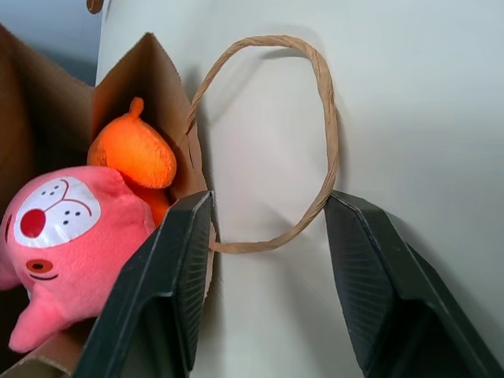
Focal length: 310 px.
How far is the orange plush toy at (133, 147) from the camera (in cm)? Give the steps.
Real size ≈ 5.1 cm
Edge pixels: (107, 124), (171, 182)
Size in the image = √((171 - 107)² + (182 - 124)²) = 86 px
Depth = focal length × real size / size in the image = 310 × 5.1 / 86 = 18.4 cm
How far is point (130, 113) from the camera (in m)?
0.180
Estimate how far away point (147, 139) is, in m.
0.168
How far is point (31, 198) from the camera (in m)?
0.147
